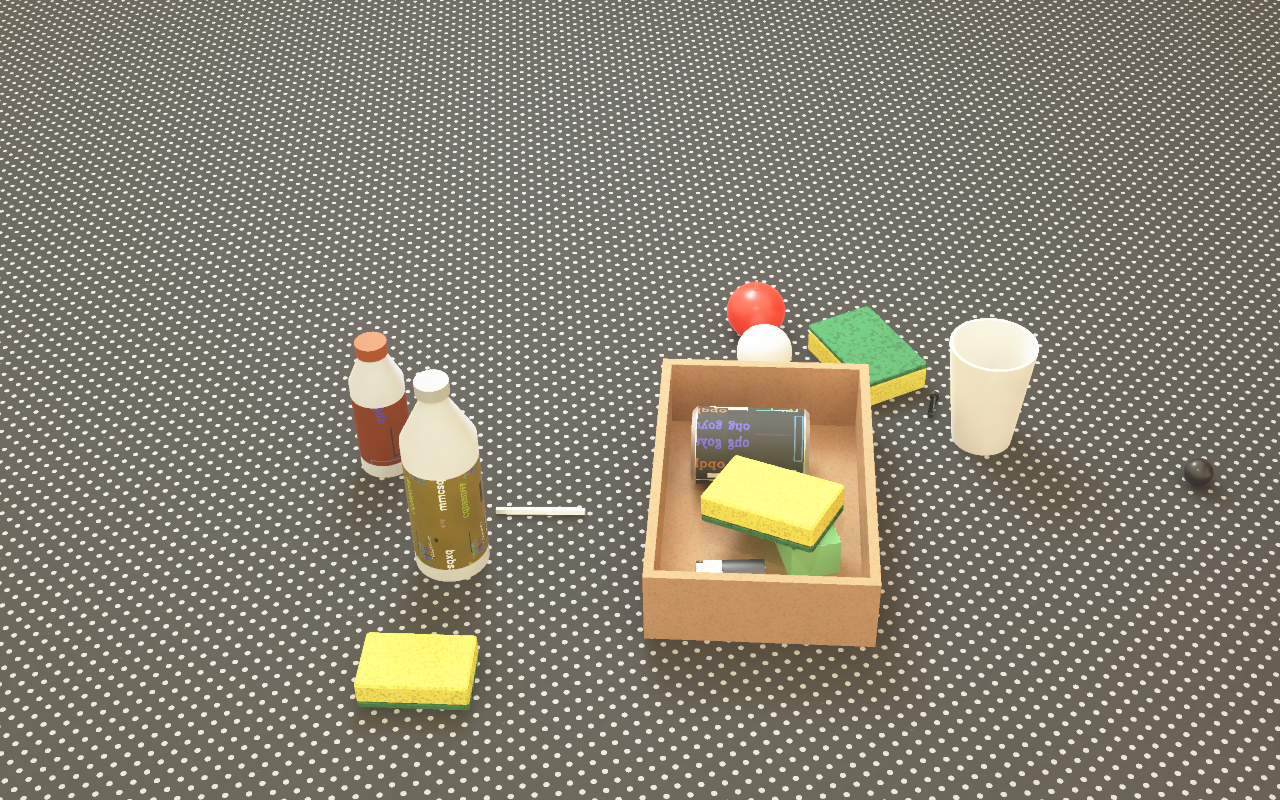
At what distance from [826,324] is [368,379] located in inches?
19.33

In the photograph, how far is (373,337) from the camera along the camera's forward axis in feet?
5.133

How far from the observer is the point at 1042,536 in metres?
1.552

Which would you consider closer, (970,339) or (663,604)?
(663,604)

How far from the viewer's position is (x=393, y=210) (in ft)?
6.568

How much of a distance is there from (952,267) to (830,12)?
2.091ft

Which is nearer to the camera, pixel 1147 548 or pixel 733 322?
pixel 1147 548

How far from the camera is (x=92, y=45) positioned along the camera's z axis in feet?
7.693

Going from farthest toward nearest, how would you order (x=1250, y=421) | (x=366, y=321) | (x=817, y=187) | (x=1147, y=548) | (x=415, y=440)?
(x=817, y=187) > (x=366, y=321) > (x=1250, y=421) > (x=1147, y=548) > (x=415, y=440)

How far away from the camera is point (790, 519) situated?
4.809 feet

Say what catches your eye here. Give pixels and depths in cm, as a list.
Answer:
- can [748, 439]: 156.1 cm
- sponge [870, 348]: 172.4 cm

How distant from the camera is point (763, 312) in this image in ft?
5.755

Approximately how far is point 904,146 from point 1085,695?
35.02 inches

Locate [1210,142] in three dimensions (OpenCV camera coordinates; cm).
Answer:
(70.7, -31.9, 208.5)

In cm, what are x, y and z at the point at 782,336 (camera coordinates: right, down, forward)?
(14.5, -6.5, 171.2)

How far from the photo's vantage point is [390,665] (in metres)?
1.409

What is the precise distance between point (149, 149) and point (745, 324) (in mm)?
848

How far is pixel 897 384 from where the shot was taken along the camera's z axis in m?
1.700
